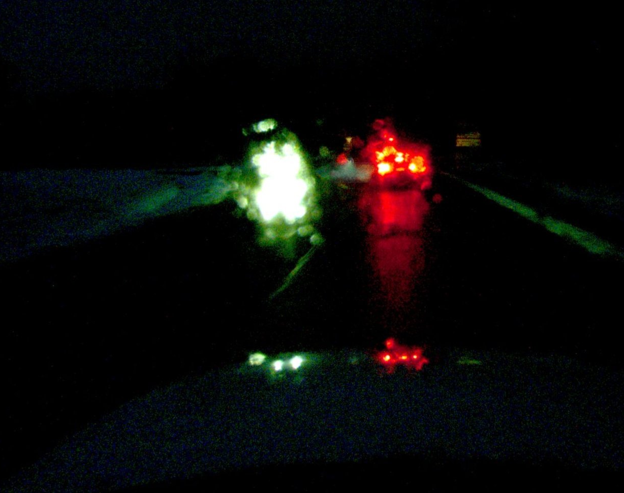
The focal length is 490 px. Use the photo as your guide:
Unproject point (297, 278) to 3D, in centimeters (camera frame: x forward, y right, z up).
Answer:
(692, -17, -42)

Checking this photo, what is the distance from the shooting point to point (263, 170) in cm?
3664

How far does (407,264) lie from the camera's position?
699 cm

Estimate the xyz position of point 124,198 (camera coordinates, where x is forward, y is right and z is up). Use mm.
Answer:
(19311, -6689, 1773)

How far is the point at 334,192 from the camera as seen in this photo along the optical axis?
3091 centimetres

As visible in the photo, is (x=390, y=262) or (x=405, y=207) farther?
(x=405, y=207)

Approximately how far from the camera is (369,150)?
1198 inches

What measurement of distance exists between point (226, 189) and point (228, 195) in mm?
2512

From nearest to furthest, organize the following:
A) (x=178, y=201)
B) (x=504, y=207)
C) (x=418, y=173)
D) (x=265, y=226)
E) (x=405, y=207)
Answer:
(x=265, y=226) < (x=504, y=207) < (x=405, y=207) < (x=178, y=201) < (x=418, y=173)

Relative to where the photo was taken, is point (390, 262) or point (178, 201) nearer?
point (390, 262)

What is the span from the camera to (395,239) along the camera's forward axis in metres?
8.96

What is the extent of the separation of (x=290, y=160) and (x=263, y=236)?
1073 inches

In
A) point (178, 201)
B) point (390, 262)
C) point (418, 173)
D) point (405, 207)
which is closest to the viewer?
point (390, 262)

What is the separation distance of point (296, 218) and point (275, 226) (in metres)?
1.66

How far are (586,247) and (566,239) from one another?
1018 millimetres

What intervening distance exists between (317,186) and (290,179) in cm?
636

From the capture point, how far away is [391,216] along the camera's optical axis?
1234 centimetres

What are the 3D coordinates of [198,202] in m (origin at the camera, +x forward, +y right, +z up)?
(18.79, -4.03, 1.63)

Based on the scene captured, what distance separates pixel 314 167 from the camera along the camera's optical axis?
30698 mm

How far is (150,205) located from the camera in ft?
66.7

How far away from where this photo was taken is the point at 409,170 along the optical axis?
22.9 meters

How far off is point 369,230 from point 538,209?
4720 millimetres
